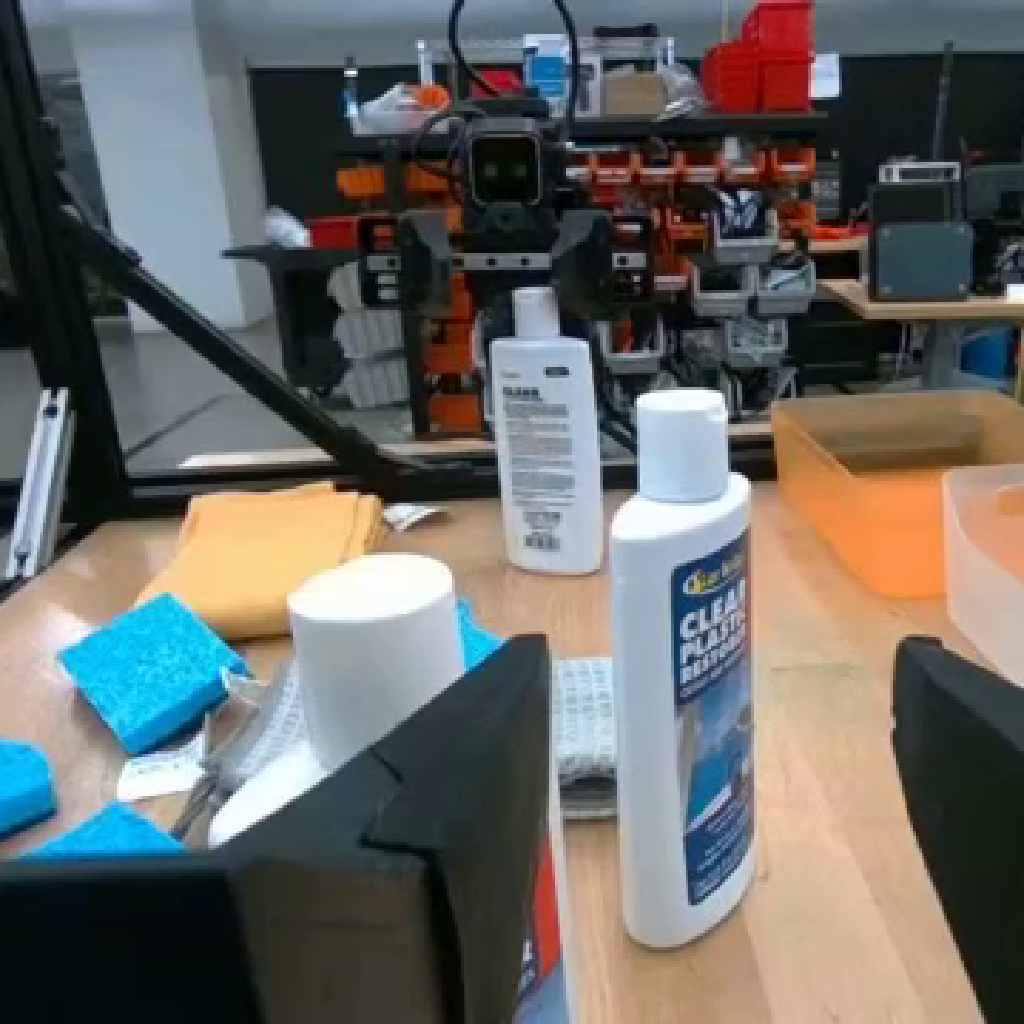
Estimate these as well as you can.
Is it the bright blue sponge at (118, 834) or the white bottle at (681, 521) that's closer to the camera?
The white bottle.

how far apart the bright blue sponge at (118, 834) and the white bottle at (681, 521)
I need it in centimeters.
~24.7 centimeters.

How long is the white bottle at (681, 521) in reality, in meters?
~0.177 meters.

